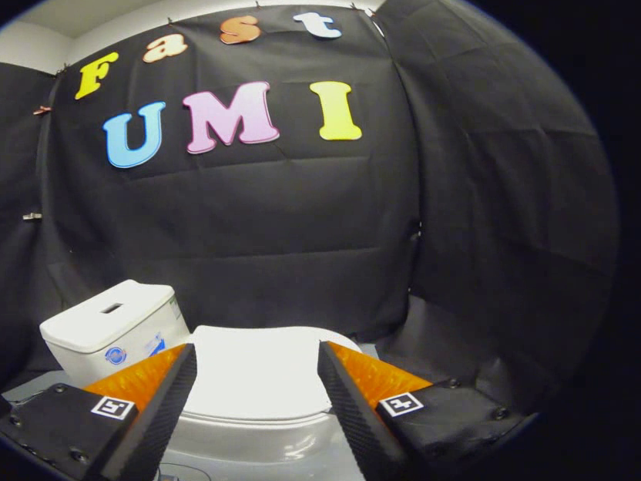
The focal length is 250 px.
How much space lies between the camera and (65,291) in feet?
2.570

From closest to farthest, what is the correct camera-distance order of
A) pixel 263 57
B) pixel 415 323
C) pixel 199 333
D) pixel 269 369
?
pixel 269 369
pixel 199 333
pixel 263 57
pixel 415 323

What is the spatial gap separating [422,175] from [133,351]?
117.1 cm

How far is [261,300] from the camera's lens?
1.024m

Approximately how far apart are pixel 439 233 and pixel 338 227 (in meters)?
0.424

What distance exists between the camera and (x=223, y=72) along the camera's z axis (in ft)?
2.501

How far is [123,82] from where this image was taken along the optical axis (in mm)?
658

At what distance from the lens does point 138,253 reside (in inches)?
34.81

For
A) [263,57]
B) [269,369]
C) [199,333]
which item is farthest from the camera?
[263,57]

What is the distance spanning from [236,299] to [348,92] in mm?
1130

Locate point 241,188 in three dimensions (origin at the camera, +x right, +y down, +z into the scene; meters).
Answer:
(-0.295, -0.230, 0.893)

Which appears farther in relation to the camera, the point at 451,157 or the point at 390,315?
the point at 390,315

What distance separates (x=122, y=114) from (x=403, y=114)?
1274 millimetres

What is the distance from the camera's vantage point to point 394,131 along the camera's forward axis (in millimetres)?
922

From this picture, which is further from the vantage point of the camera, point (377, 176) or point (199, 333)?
point (377, 176)

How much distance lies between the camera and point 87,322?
0.325 meters

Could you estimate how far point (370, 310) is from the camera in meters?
1.132

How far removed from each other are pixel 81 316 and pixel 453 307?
1.238 metres

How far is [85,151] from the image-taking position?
703 millimetres

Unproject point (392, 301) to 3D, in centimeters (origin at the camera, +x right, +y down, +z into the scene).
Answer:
(36.2, 32.8, 113.9)

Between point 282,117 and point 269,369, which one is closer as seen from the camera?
point 269,369

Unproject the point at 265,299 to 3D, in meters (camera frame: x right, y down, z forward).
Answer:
(-0.229, 0.293, 1.026)

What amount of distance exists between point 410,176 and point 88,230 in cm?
152.7
